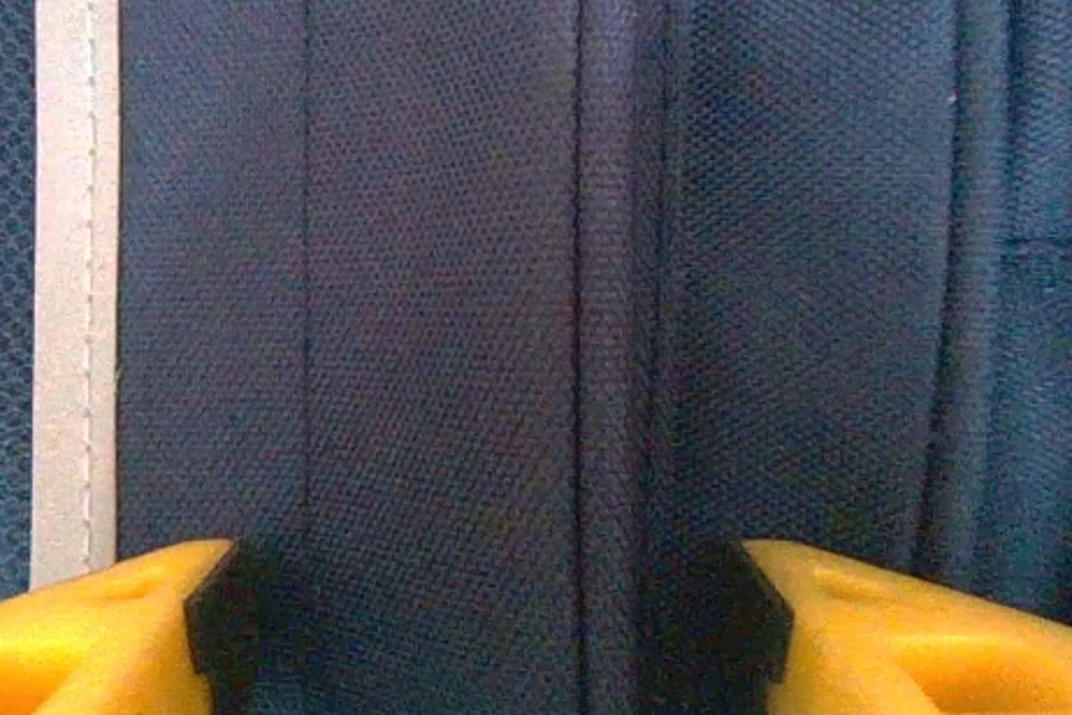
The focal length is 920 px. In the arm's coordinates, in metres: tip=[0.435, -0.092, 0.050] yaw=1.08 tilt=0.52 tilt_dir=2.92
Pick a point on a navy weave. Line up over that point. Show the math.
Navy weave: pixel (432, 152)
Spot straight below the gripper: (487, 585)
Offset right in the picture ~ -0.003 m
Offset up in the picture ~ 0.044 m
Picture right, in the arm's axes = (cos(yaw), sin(yaw)) = (cos(1.08), sin(1.08)) = (0.471, 0.882)
Picture up, in the arm's axes = (-sin(yaw), cos(yaw)) = (-0.882, 0.471)
Move = offset right * picture right + offset up * picture up = -0.003 * (0.471, 0.882) + 0.044 * (-0.882, 0.471) = (-0.040, 0.018) m
New position = tip + move = (0.435, -0.092) + (-0.040, 0.018) = (0.395, -0.074) m
Length of the move = sqrt((-0.040)**2 + 0.018**2) = 0.044 m
Lined up to begin with (within 0.02 m)? 0.044 >= 0.02, so no
